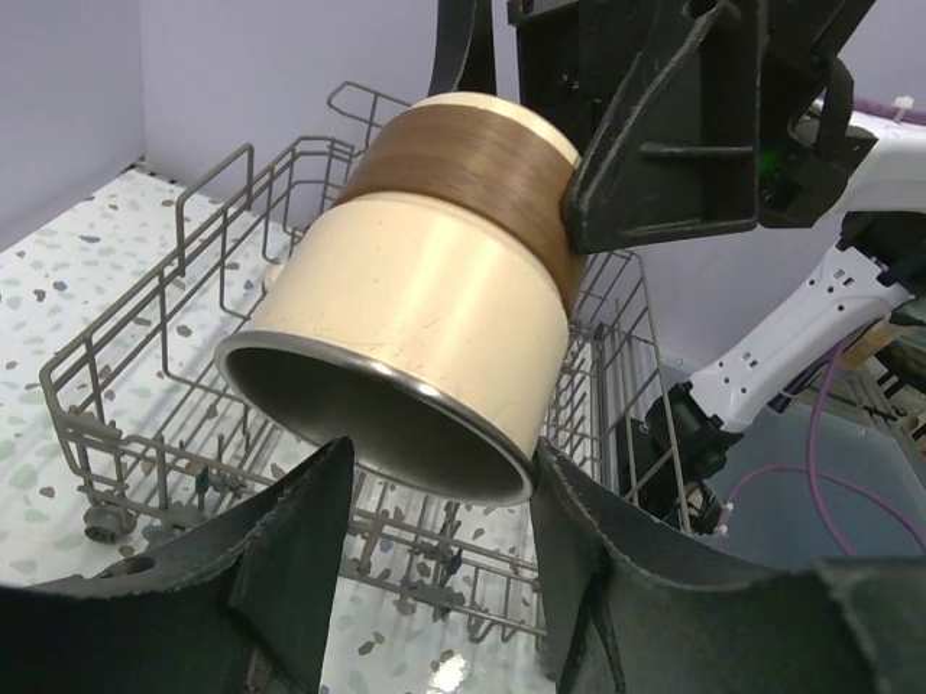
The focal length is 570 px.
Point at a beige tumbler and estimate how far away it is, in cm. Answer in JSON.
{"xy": [410, 331], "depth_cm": 10.4}
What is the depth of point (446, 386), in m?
0.103
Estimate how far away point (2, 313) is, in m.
0.546
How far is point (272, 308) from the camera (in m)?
0.113
